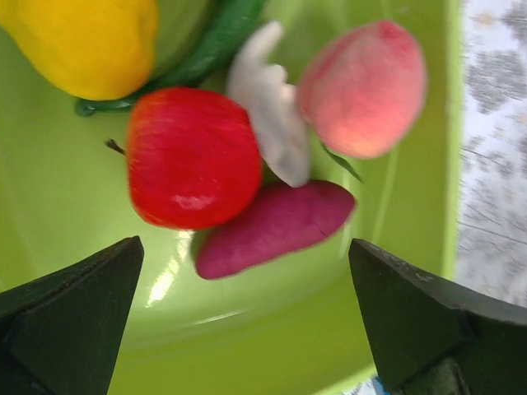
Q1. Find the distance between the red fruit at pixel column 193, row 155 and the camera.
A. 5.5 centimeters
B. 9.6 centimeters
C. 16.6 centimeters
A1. C

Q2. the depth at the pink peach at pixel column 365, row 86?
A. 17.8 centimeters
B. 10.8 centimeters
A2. A

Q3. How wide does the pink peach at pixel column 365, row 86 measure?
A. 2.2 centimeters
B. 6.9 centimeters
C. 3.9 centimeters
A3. B

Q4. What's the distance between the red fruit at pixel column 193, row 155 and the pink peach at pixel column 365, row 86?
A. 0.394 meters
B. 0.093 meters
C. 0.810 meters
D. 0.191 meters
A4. B

